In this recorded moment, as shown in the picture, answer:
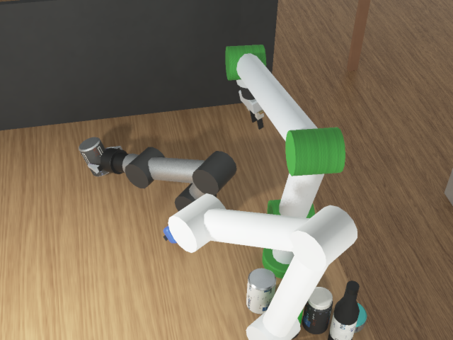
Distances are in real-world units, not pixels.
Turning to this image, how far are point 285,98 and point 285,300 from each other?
515 millimetres

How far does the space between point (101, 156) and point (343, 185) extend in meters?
1.770

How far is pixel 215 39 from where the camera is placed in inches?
87.83

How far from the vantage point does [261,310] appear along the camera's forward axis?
5.639 ft

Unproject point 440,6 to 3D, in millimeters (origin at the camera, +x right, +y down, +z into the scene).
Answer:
(1639, -1249, 4956)

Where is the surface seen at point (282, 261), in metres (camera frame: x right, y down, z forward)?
(0.156, 0.255, 1.814)

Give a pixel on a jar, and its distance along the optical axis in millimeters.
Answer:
(318, 311), 1620 millimeters

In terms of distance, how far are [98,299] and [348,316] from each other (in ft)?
2.205

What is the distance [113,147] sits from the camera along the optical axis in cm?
207.0

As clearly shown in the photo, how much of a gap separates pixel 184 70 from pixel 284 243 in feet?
3.867

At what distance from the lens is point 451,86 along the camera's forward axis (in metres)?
4.164

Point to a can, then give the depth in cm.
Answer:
[93,153], 202.4 cm

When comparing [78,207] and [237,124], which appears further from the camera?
[237,124]

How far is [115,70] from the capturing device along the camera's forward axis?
7.302 feet

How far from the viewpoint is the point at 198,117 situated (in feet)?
7.763

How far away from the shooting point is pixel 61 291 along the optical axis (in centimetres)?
177.5

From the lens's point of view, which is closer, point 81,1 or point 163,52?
point 81,1

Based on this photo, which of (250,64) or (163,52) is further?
(163,52)

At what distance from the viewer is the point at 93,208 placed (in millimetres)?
2012
